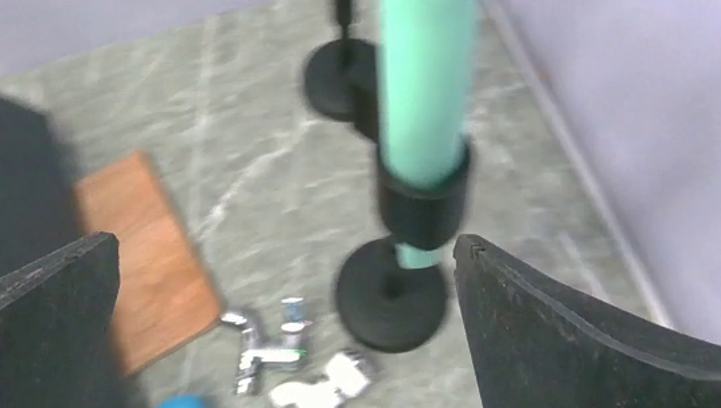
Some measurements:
- depth at the black clip @ (x=422, y=205) (inches): 9.7
- spatial distance the spot at (x=548, y=265) to the black clip @ (x=422, y=205) (inches): 14.6
- range to the spot at (x=548, y=265) (inches): 22.8
- the spot at (x=56, y=188) or the spot at (x=93, y=290) farther away: spot at (x=56, y=188)
- the spot at (x=333, y=182) camera depth (inches): 24.4
- farther object (the spot at (x=295, y=375) | the spot at (x=522, y=106)): spot at (x=522, y=106)
- estimated depth of the spot at (x=417, y=258) (inches): 11.4
